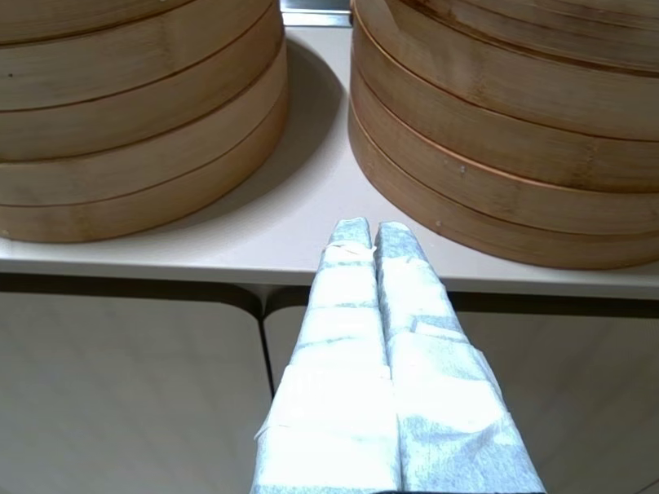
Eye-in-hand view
So is the spot at pixel x=479, y=168 further from the camera than 600 millimetres, would you say?
A) No B) Yes
A) No
So is the spot at pixel x=656, y=120 further from the camera than 92 millimetres, would you say?
A) No B) Yes
B) Yes
So is the spot at pixel x=204, y=72 further from the camera than 200 millimetres, would you say?
A) Yes B) No
A) Yes
So is the spot at pixel x=459, y=225 further from the camera than 100 millimetres, would you say?
A) Yes B) No
A) Yes
So is the spot at pixel x=573, y=47 further from the camera than 400 millimetres, would you say?
A) No B) Yes
A) No
So is the spot at pixel x=227, y=378 further from the camera than 200 millimetres, would you say?
A) No B) Yes
B) Yes
